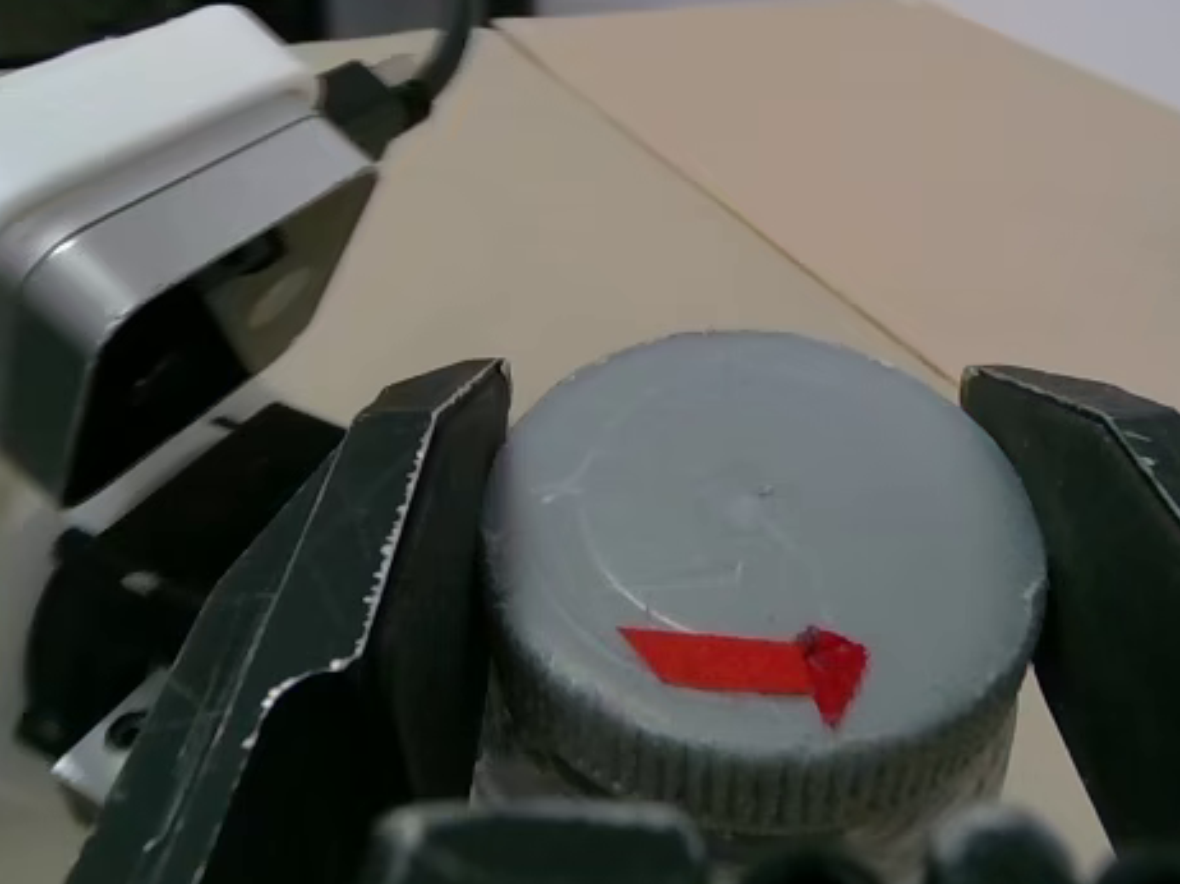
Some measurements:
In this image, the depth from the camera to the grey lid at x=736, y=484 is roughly 0.083 m.
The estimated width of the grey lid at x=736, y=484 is 0.042 m.
